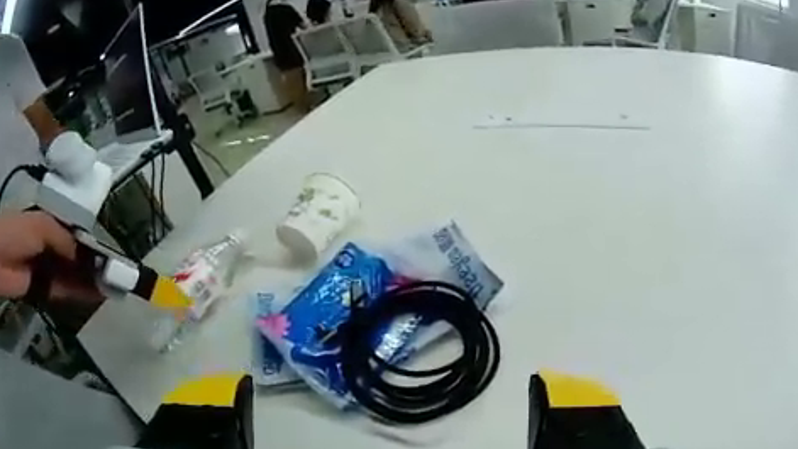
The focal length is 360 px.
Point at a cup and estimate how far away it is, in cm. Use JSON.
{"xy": [327, 204], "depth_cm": 38.8}
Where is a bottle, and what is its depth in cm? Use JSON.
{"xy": [204, 275], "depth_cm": 34.3}
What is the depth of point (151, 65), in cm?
47.9
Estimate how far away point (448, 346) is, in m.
0.253
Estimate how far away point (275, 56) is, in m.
3.292
